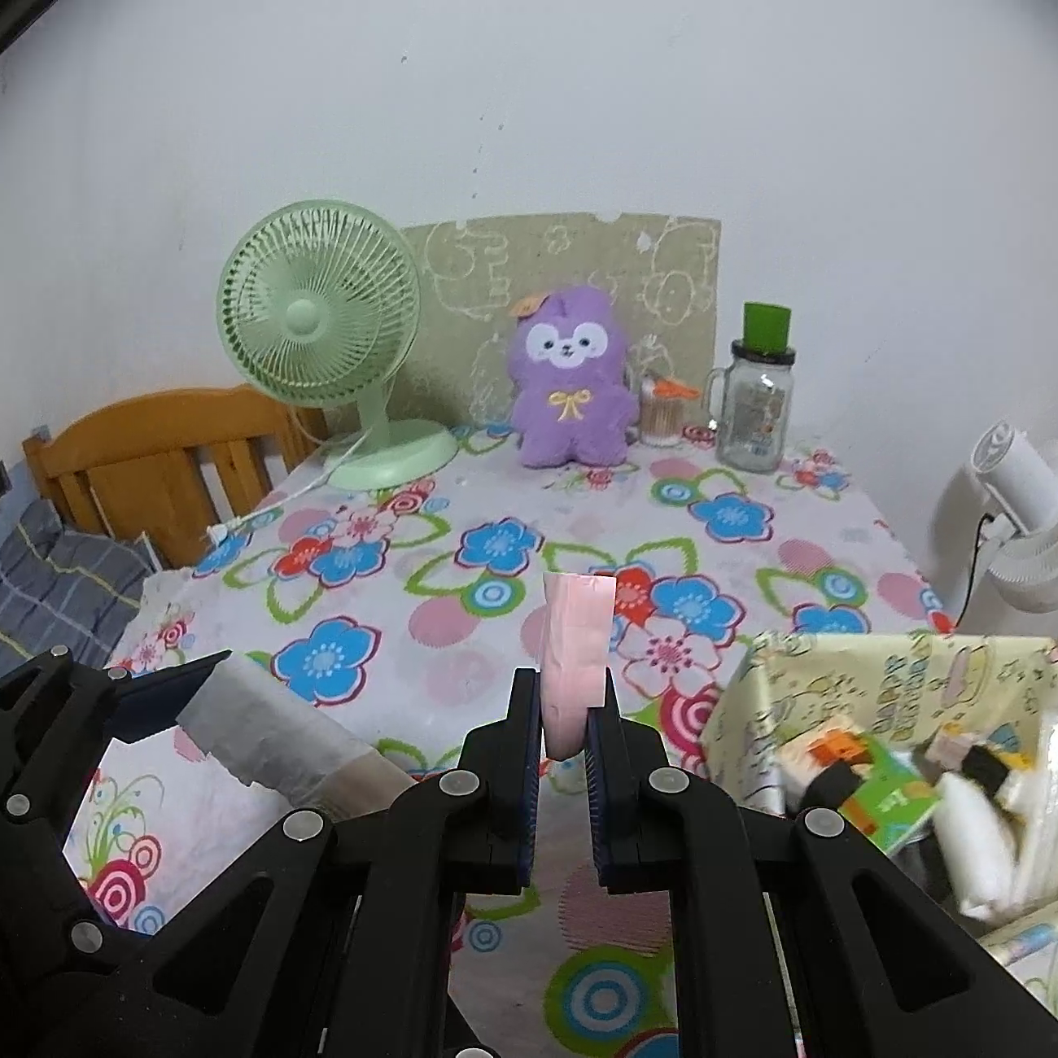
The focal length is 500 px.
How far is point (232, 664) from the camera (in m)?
0.131
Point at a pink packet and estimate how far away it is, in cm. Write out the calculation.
Position in the image: (579, 604)
Edge pixels: (539, 665), (606, 669)
Size in pixels = √((606 − 539)² + (669 − 665)²) = 67 px
Physical size ≈ 1.4 cm
Depth = focal length × physical size / size in pixels = 500 × 1.4 / 67 = 10.4 cm
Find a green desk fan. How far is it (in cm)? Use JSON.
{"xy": [317, 306], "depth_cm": 37.5}
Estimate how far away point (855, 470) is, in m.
0.665
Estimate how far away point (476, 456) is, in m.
0.590
